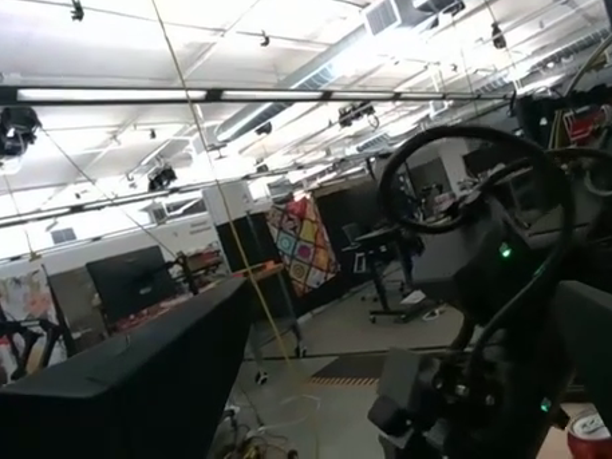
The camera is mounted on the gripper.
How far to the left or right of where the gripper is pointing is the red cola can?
right 203 mm
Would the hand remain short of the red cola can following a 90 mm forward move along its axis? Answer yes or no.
yes
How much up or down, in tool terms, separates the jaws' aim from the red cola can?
down 275 mm
